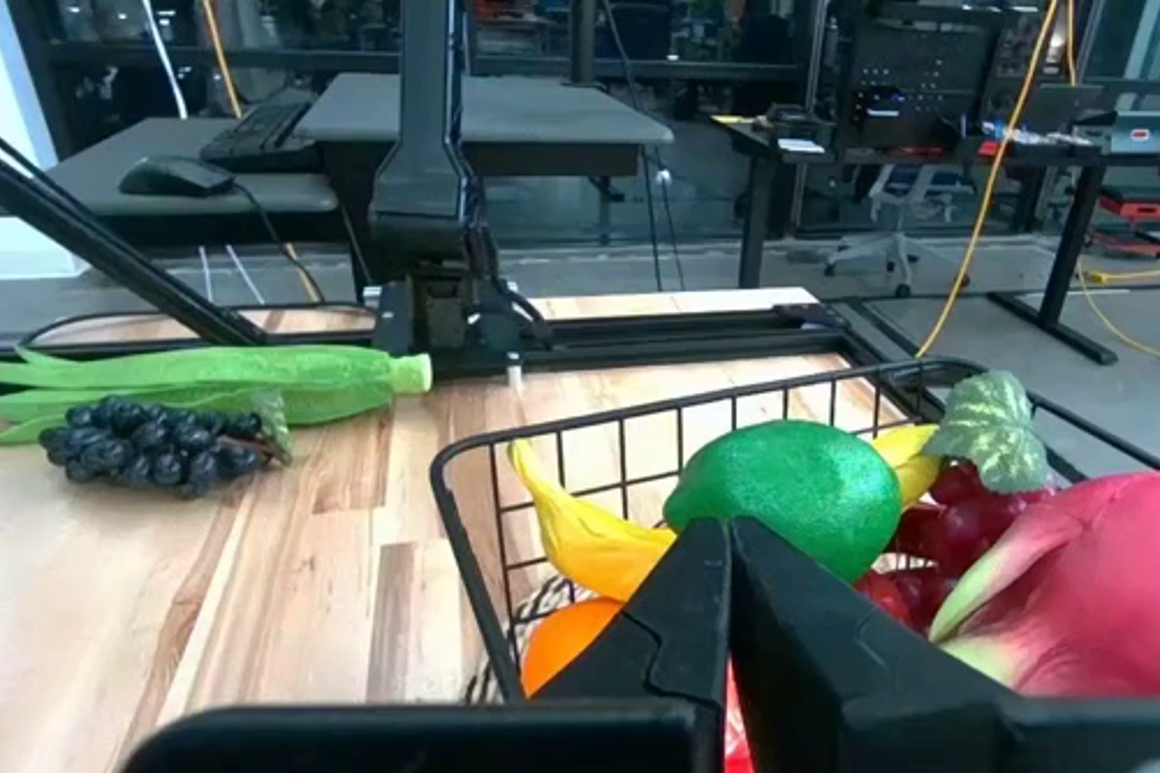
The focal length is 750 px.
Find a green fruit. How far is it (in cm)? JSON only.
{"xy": [795, 475], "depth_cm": 25.1}
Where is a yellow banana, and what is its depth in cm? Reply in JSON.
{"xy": [918, 482], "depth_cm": 31.9}
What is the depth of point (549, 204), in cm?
349.7
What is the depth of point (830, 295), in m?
3.234
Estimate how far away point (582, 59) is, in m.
1.365
